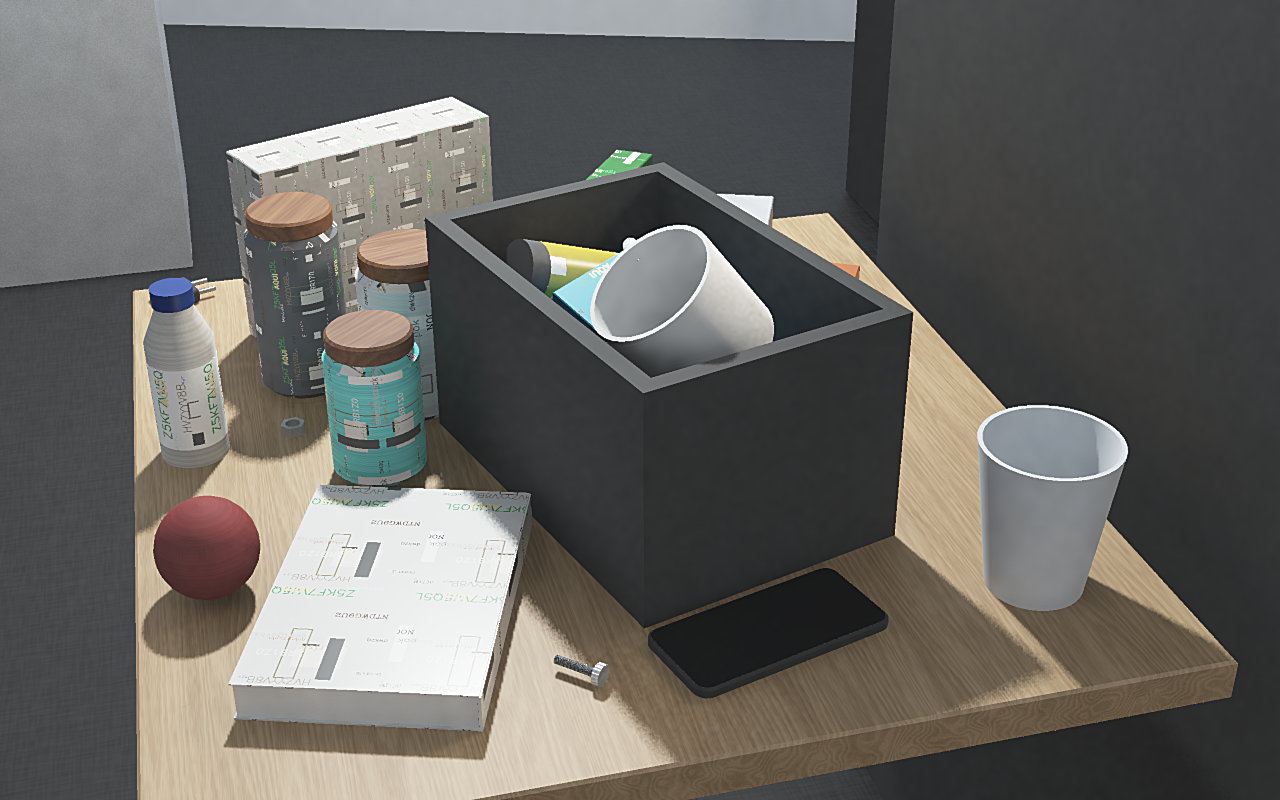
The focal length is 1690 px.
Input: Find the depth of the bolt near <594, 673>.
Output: It's roughly 1009mm from the lens.
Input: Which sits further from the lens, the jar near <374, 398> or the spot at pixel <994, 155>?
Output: The spot at pixel <994, 155>, it's more distant.
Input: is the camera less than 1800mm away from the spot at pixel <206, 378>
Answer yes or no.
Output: yes
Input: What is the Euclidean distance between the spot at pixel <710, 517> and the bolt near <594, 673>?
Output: Close to 123mm.
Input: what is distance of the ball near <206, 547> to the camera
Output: It's 1055mm away.
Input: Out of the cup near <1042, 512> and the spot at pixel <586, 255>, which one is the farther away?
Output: The spot at pixel <586, 255>, I'd say.
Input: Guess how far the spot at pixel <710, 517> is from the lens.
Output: Estimated at 1055mm.
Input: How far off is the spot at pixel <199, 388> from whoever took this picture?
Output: The depth is 1208mm.
